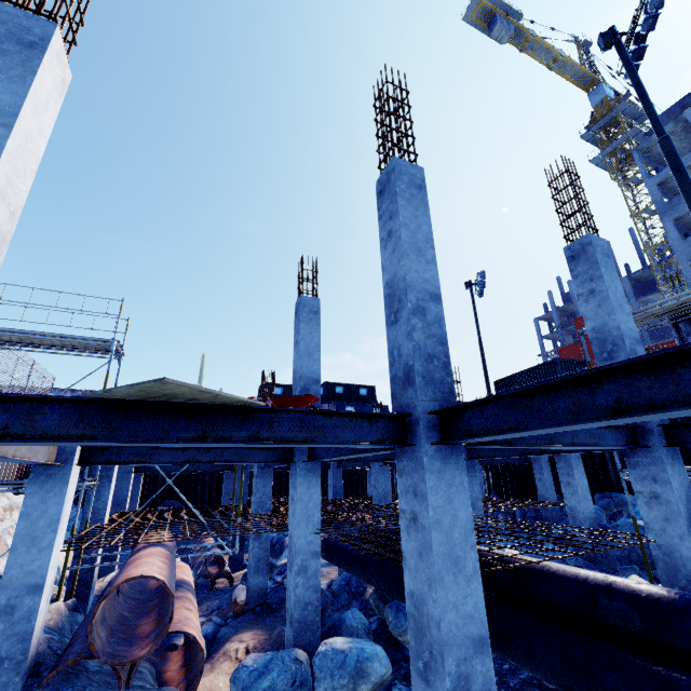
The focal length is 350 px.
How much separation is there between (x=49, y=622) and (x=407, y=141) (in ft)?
40.1

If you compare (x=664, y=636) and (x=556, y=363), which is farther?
(x=556, y=363)

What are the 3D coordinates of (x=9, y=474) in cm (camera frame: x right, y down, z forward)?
(-1694, 650, 1741)

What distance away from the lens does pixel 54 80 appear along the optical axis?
3975mm

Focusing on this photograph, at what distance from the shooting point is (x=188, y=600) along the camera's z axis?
8.46 meters

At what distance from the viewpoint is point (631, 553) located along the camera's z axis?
406 inches

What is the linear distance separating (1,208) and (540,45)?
62978mm

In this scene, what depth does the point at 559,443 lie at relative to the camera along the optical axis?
5.41 metres

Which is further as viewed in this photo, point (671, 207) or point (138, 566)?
point (671, 207)

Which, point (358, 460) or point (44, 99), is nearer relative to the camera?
point (44, 99)

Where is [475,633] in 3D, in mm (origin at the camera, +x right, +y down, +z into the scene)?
(1339, 2960, 3555)

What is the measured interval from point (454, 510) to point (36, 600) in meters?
7.09

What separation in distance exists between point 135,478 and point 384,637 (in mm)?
16837

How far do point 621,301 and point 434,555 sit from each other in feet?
22.0

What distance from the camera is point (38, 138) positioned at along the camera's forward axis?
379cm

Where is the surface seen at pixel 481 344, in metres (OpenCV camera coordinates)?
(10.84, -0.04, 27.64)

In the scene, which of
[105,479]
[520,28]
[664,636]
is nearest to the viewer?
[664,636]

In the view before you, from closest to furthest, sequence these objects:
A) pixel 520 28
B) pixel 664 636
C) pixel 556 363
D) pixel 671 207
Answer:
pixel 664 636 < pixel 556 363 < pixel 671 207 < pixel 520 28

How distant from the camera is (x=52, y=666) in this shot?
593 centimetres

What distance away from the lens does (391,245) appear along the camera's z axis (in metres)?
5.30

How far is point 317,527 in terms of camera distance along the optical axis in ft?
26.2

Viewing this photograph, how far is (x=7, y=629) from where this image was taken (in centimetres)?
555

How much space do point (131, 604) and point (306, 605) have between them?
14.5 feet
